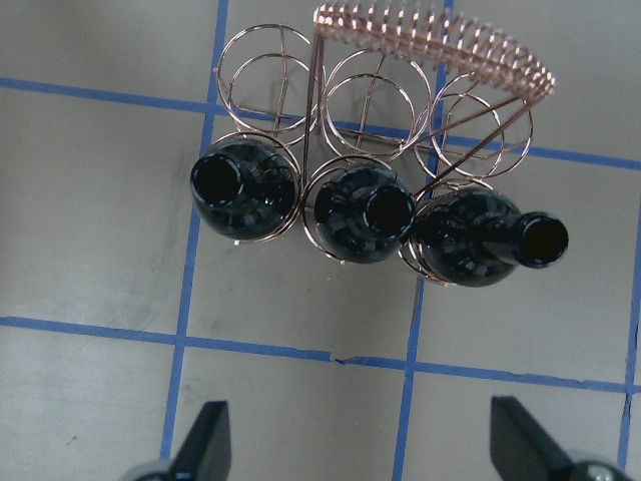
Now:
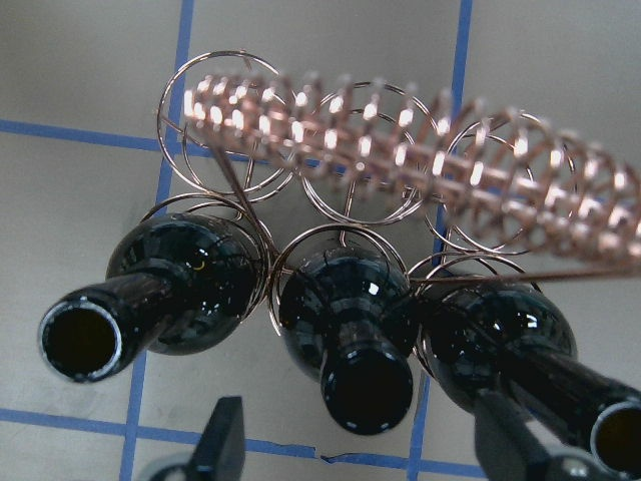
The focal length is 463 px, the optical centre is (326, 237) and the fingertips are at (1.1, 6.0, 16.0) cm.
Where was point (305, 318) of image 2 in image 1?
[336, 209]
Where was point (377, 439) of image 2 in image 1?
[381, 343]
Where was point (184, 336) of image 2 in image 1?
[249, 223]
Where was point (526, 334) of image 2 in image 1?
[488, 211]
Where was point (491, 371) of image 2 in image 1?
[465, 243]
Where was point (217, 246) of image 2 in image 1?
[272, 159]
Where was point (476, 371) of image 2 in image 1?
[457, 247]
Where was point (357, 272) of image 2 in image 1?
[371, 176]
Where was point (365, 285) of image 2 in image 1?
[378, 183]
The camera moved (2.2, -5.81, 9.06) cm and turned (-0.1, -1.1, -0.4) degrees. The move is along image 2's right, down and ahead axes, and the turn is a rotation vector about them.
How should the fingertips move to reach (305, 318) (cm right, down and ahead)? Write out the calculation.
In image 1: (336, 209)
Lens distortion: small
Corrected for the turn = (336, 209) rotated by (0.1, 1.1, 0.4) degrees = (345, 208)
Shift in y = 208 - 318 = -110 px
Pixels from centre = 208 - 237 = -29 px
Depth = (focal length * move down - pixels from centre * move ahead) / shift = (463 * (-5.81) - (-29) * 9.06) / (-110) = (-2690.03 - (-262.74)) / (-110) = -2427.29 / (-110) = 22.1 cm
Right of the camera = (x - centre x) * depth / focal length = (305 - 326) * 22.1 / 463 = -1.0 cm
Down from the camera = (y - centre y) * depth / focal length = (318 - 237) * 22.1 / 463 = 3.9 cm
From the fingertips = (right, down, depth) - fingertips = (-1.0, 3.9, 22.1) - (1.1, 6.0, 16.0) = (-2.1, -2.1, 6.1) cm
If I closed now, would that point be between the fingertips? no
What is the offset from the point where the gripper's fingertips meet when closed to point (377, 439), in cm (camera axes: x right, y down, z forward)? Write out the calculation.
In image 1: (381, 343)
Lens distortion: small
Corrected for the turn = (381, 343) rotated by (0.1, 1.1, 0.4) degrees = (389, 343)
Shift in y = 343 - 439 = -96 px
Pixels from centre = 343 - 237 = 106 px
Depth = (focal length * move down - pixels from centre * move ahead) / shift = (463 * (-5.81) - 106 * 9.06) / (-96) = (-2690.03 - 960.36) / (-96) = -3650.39 / (-96) = 38.0 cm
Right of the camera = (x - centre x) * depth / focal length = (377 - 326) * 38.0 / 463 = 4.2 cm
Down from the camera = (y - centre y) * depth / focal length = (439 - 237) * 38.0 / 463 = 16.6 cm
From the fingertips = (right, down, depth) - fingertips = (4.2, 16.6, 38.0) - (1.1, 6.0, 16.0) = (3.1, 10.6, 22.0) cm
If I closed now, would that point be between the fingertips? no
